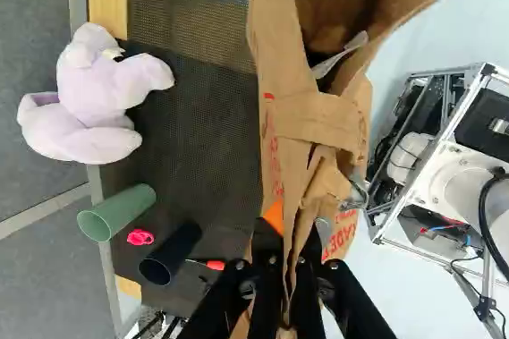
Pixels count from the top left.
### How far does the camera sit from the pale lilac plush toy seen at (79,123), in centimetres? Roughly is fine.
approximately 42 centimetres

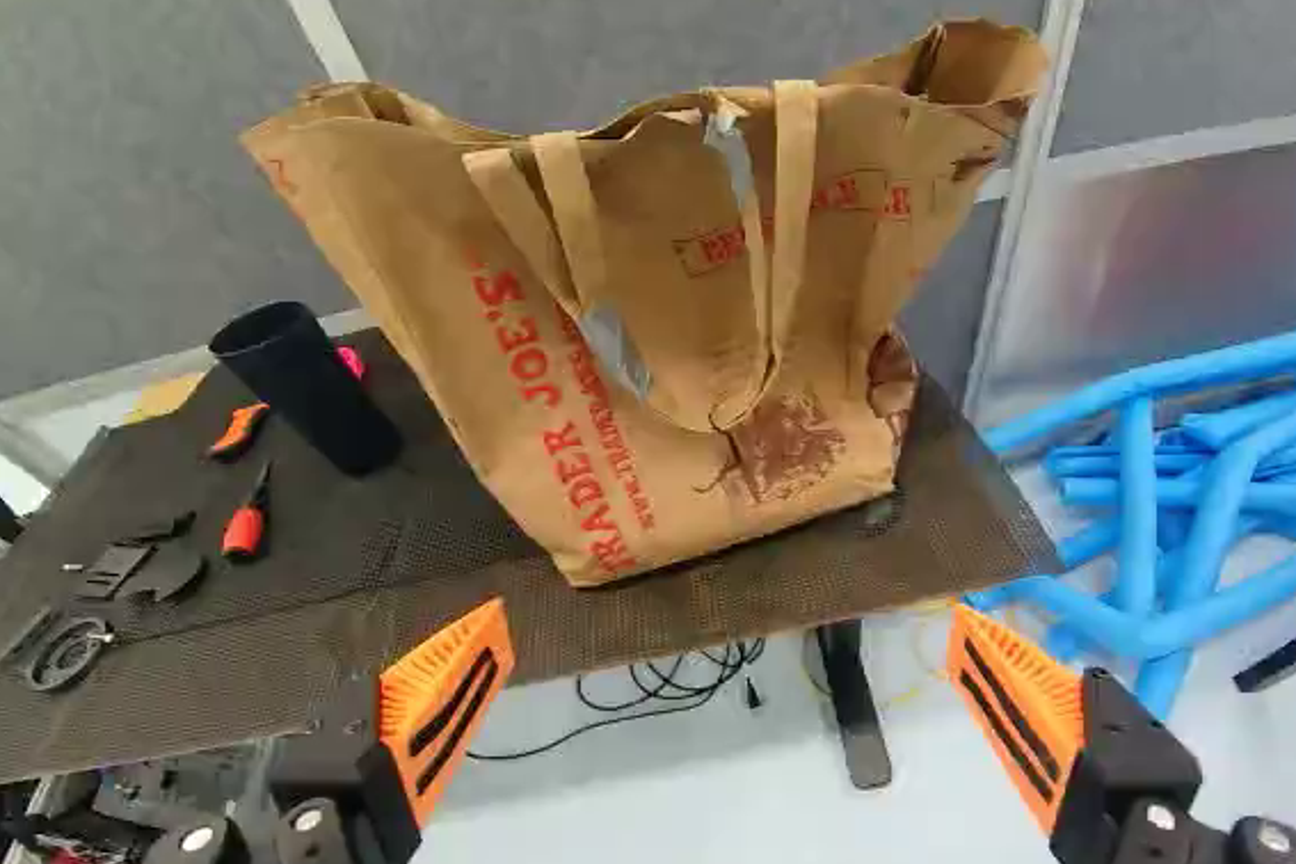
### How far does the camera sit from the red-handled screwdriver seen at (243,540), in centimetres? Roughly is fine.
approximately 53 centimetres

